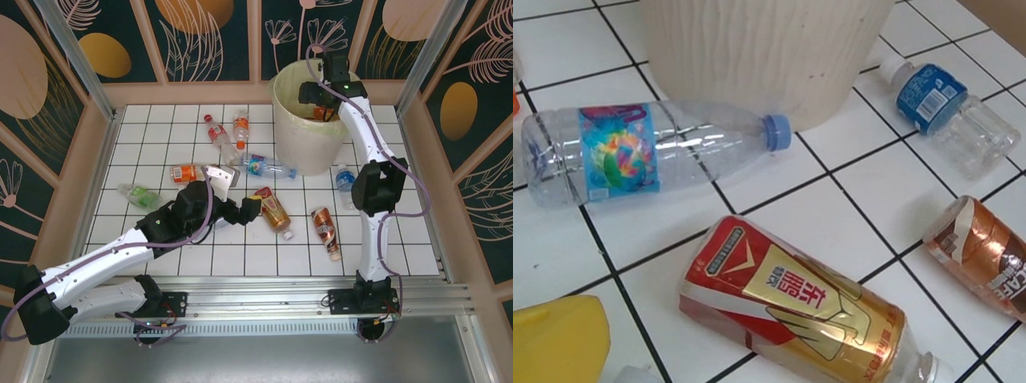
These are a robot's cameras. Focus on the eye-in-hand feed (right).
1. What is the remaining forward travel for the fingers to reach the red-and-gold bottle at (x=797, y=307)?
13.5 cm
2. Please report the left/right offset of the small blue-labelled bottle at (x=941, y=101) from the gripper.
11.2 cm to the right
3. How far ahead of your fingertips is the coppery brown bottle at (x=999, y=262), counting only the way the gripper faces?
20.5 cm
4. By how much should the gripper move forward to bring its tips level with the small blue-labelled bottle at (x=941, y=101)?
35.6 cm
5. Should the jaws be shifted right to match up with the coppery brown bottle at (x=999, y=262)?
Yes
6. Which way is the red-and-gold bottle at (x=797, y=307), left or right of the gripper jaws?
Left
